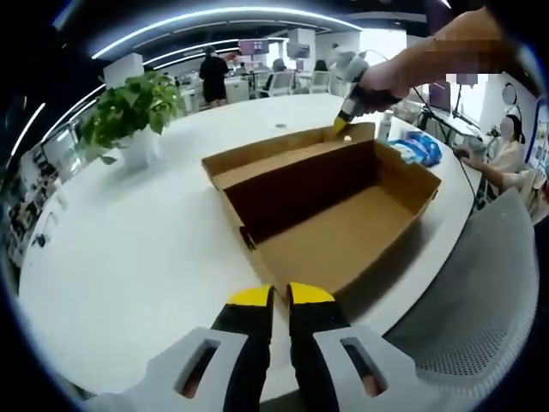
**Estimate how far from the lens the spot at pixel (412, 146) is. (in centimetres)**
40.6 centimetres

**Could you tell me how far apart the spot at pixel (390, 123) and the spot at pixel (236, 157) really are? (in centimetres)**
41.6 centimetres

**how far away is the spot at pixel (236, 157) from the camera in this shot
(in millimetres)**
348 millimetres

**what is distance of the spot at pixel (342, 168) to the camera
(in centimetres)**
29.3 centimetres

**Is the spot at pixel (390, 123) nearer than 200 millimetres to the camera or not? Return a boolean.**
false

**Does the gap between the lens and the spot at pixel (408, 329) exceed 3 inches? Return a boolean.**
true

